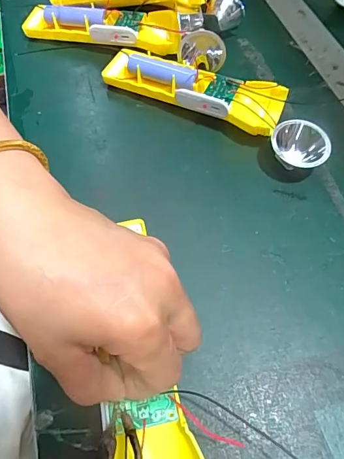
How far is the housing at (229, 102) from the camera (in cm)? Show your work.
Endpoints: (116, 54), (331, 154)
Actual span ≈ 21.1 cm
Span in pixels = √((331 − 116)² + (154 − 54)²) = 237 px
Focal length ≈ 370 px
Depth = focal length × actual span ÷ span in pixels = 370 × 21.1 ÷ 237 = 32.9 cm
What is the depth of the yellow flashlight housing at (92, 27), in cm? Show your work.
Endpoints: (21, 26), (182, 33)
Actual span ≈ 16.8 cm
Span in pixels = √((182 − 21)² + (33 − 26)²) = 161 px
Depth = focal length × actual span ÷ span in pixels = 370 × 16.8 ÷ 161 = 38.6 cm
